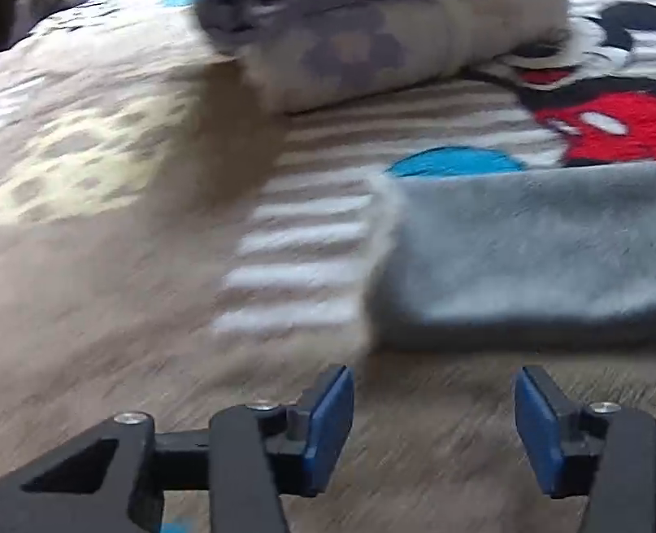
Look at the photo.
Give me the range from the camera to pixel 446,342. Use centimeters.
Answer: 19.0 centimeters
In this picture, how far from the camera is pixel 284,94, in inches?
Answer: 12.8 inches
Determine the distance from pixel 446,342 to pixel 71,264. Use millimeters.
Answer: 188 millimeters
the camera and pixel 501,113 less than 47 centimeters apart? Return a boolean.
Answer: true
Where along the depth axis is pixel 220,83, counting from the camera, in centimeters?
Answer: 40.2 centimeters
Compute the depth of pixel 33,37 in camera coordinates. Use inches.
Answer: 28.1 inches
